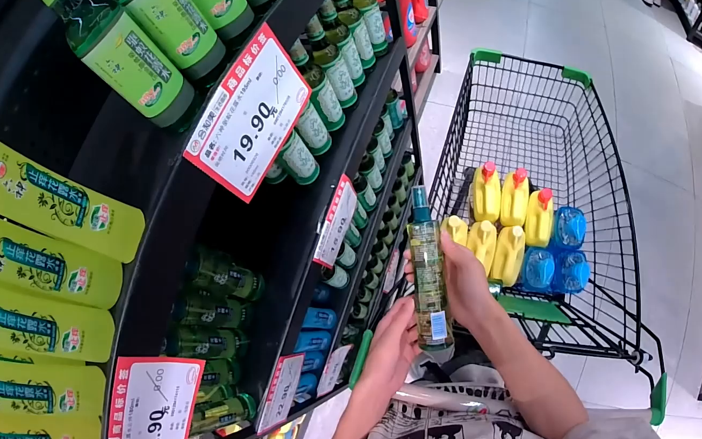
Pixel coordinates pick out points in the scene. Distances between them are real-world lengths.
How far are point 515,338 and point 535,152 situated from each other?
2.665ft

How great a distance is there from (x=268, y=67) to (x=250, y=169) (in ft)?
0.320

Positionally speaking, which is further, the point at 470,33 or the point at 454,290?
the point at 470,33

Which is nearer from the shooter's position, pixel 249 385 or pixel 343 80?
pixel 249 385

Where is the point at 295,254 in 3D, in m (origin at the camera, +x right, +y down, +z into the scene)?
(-0.089, 0.055, 0.518)

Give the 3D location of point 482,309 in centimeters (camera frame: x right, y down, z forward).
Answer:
(15.9, 10.9, 36.8)

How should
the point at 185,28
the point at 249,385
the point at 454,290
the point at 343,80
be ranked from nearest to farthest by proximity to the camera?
the point at 185,28 → the point at 454,290 → the point at 249,385 → the point at 343,80

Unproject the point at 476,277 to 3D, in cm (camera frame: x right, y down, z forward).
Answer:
(15.0, 6.9, 37.1)

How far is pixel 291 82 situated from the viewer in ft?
1.022

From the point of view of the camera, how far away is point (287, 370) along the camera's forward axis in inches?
18.90

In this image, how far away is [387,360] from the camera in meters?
0.371

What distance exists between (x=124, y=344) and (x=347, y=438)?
288 millimetres

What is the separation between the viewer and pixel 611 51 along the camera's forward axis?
1566mm

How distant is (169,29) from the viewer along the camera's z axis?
206mm

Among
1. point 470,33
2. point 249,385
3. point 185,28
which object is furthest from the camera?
point 470,33

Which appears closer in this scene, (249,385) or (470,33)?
(249,385)

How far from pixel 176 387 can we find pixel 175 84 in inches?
10.47

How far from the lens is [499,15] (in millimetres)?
1865

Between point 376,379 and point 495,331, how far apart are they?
15.9 cm

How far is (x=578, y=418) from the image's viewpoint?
0.894 feet

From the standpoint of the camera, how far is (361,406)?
358 millimetres

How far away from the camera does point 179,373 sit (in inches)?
9.81

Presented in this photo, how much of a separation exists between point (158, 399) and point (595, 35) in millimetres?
2856
